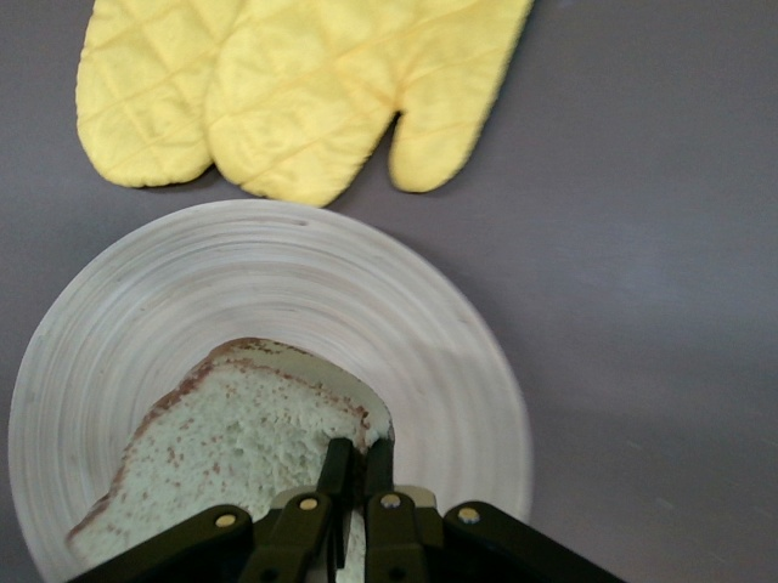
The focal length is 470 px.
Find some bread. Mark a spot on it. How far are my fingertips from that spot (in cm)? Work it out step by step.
Where the fingertips would meet: at (361, 464), depth: about 16.4 cm
Bread: at (244, 430), depth: about 15.9 cm
Forward = object depth - fingertip depth = 15.9 - 16.4 = -0.5 cm
Right of the fingertips: about -3.9 cm
Down from the fingertips: about -1.3 cm
Distance = sqrt(forward^2 + right^2 + down^2) = sqrt((-0.5)^2 + (-3.9)^2 + (-1.3)^2) = 4.1 cm
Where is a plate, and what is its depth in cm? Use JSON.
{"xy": [300, 276], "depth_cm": 27.1}
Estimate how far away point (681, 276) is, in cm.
28.7
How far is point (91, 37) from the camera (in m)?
0.28
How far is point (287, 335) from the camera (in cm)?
28.1
